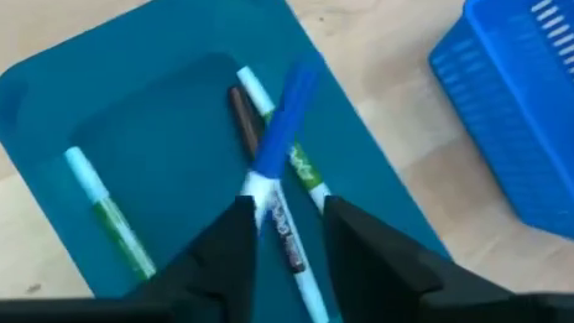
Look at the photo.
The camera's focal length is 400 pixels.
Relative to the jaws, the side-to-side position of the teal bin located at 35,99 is 3.7 inches left.
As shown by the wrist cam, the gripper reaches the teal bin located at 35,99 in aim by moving up.
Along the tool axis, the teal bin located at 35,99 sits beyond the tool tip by 2.3 inches.
